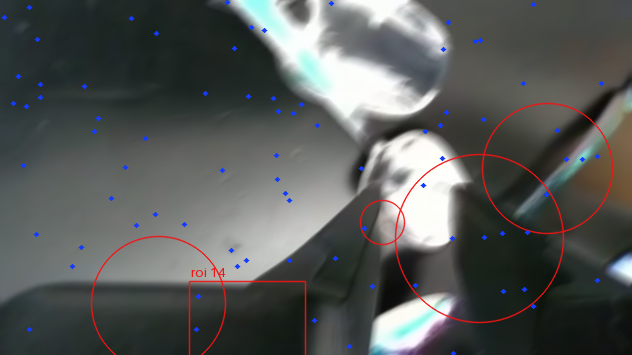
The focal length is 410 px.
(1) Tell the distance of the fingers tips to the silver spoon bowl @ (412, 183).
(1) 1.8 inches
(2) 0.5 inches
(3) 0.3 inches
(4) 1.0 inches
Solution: 1
